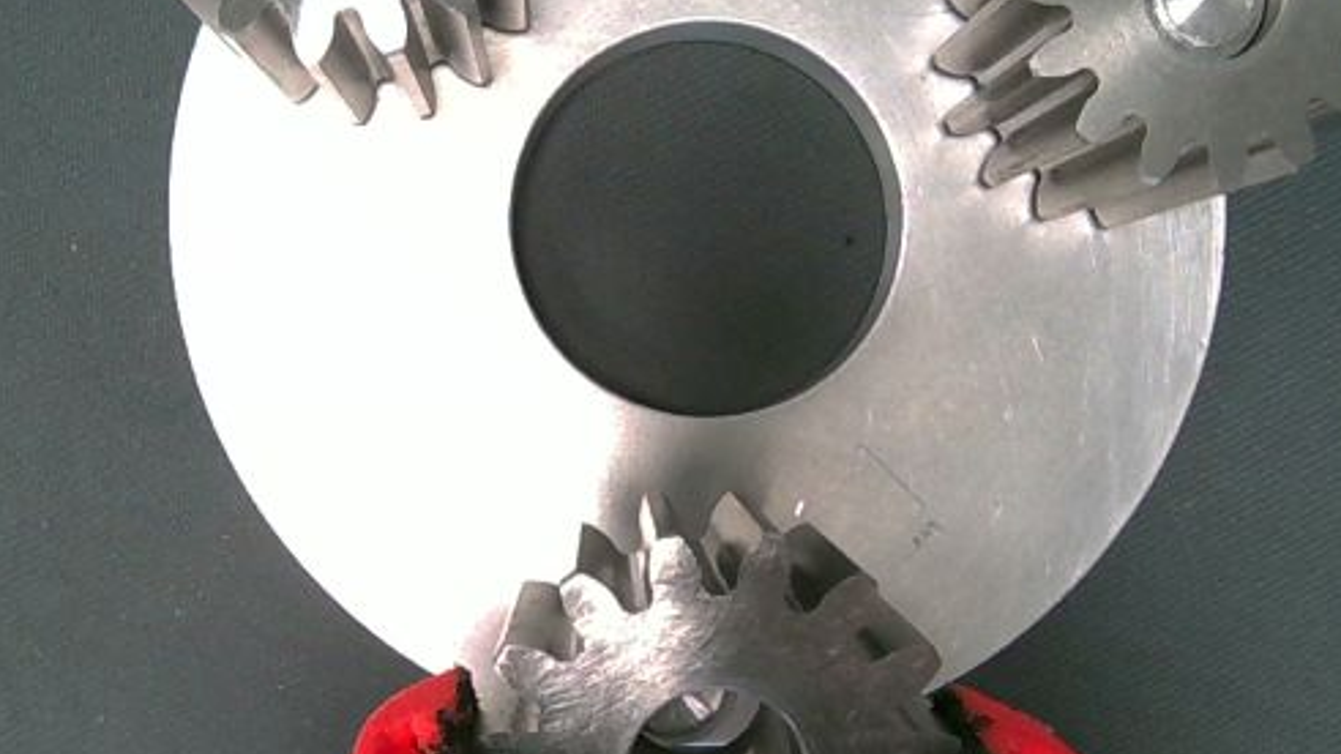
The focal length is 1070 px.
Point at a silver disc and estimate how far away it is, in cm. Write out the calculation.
Position in the image: (405, 422)
Edges: (173, 234), (1222, 234)
Apparent size = 1222 - 173 = 1049 px
Real size ≈ 13.5 cm
Distance = focal length · real size / apparent size = 1070 · 13.5 / 1049 = 13.8 cm
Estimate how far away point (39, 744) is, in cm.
14.1
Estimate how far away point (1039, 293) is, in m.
0.138
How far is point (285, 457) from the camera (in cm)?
13.6
